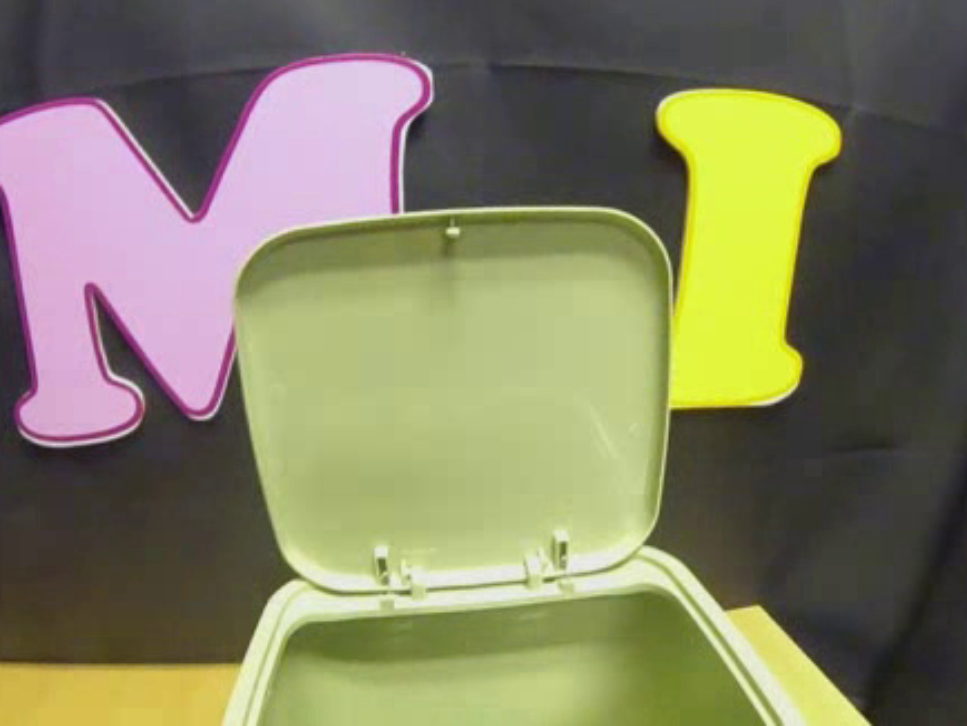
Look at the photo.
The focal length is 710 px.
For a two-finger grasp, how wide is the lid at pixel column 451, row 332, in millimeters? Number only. 191
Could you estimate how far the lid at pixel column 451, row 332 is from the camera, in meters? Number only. 0.301
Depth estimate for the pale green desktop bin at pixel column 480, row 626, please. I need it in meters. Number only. 0.367
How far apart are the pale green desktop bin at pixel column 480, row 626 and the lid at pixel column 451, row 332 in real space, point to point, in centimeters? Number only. 17.4
